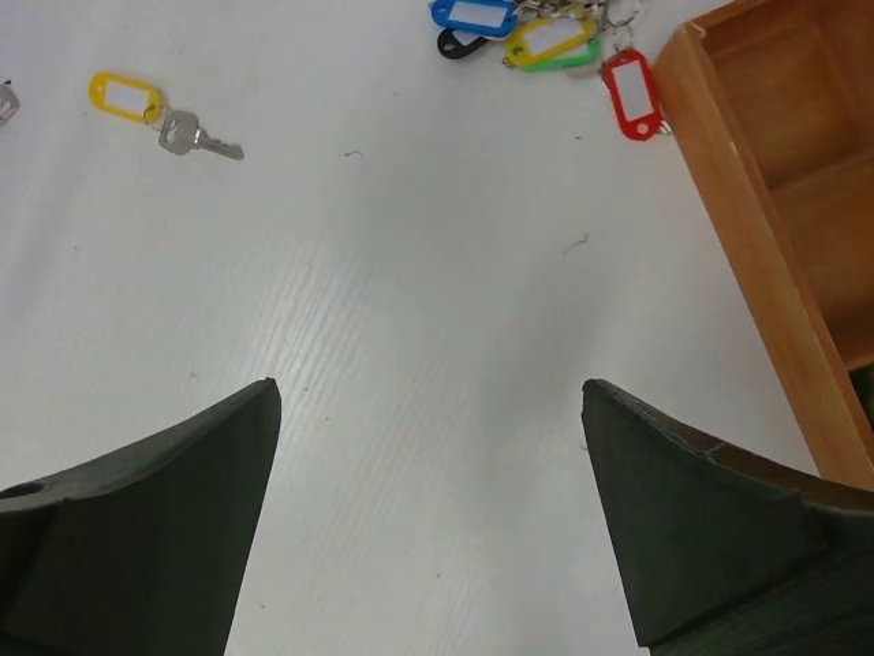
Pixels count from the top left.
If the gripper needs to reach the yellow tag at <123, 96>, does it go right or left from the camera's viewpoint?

left

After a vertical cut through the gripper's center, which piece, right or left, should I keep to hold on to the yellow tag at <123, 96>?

left

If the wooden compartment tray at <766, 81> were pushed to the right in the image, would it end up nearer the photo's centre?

no

